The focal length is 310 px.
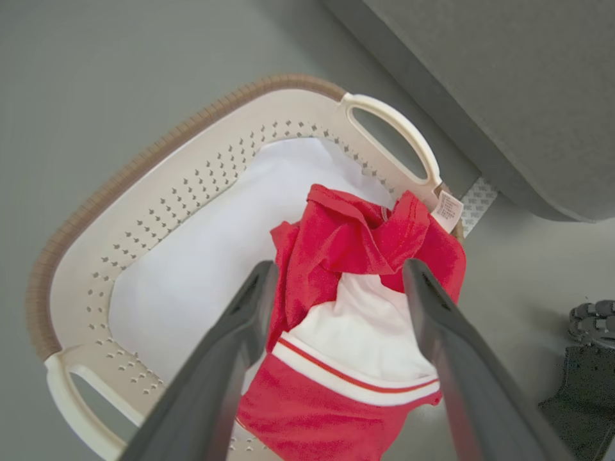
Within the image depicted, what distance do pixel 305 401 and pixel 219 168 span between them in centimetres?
21.8

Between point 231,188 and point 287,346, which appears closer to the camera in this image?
point 287,346

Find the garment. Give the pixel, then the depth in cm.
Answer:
(359, 233), 22.3 cm

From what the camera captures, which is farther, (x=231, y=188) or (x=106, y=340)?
(x=231, y=188)

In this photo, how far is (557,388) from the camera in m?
0.399

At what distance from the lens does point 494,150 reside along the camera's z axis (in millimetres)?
370

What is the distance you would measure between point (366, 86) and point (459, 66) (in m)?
0.176

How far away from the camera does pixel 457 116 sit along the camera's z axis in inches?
14.91

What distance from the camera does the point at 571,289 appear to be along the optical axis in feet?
1.477

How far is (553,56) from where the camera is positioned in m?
0.258

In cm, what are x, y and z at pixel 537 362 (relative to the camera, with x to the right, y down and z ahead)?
(33.2, 19.1, 40.7)

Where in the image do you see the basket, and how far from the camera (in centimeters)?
(134, 186), 23.5 centimeters

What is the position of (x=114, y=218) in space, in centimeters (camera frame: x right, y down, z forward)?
(-13.9, -0.8, 23.4)

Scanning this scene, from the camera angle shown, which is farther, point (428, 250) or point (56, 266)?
point (428, 250)

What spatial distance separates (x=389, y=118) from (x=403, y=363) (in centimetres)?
19.8

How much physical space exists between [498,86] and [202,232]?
34.1 cm

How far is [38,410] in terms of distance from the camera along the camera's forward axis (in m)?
0.307

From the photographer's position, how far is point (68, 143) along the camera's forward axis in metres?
0.388

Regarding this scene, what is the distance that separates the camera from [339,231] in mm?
224
